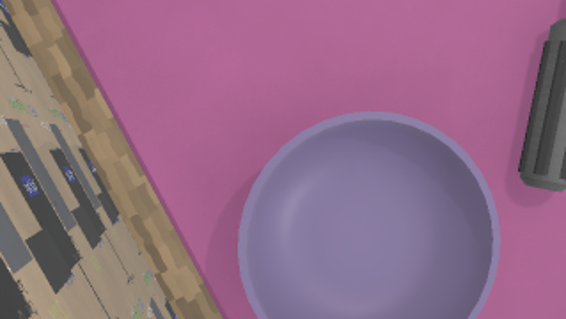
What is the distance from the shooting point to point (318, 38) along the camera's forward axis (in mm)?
338

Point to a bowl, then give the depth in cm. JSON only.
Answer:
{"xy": [368, 245], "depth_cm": 33.8}

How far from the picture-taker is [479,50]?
0.346 metres

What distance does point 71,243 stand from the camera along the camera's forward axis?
579mm

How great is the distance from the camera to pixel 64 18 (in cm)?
32.7

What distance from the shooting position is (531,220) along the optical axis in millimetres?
350

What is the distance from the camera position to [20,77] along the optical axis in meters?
0.757

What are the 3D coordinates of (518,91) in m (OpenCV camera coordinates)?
(0.099, -0.029, 0.348)

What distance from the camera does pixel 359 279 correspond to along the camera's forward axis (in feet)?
1.108

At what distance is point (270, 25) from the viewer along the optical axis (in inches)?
13.21
